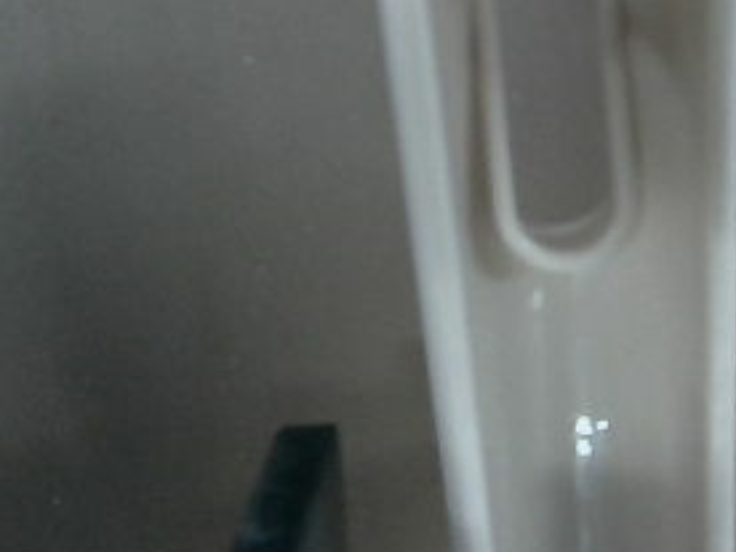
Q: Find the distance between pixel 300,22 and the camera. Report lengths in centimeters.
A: 20 centimeters
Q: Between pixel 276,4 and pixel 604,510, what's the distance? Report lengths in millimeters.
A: 95 millimeters
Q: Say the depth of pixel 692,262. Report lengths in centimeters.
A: 20 centimeters
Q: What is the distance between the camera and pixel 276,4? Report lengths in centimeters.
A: 20 centimeters
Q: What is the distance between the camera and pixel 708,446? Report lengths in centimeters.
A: 20 centimeters
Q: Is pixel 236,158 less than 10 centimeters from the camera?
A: nope
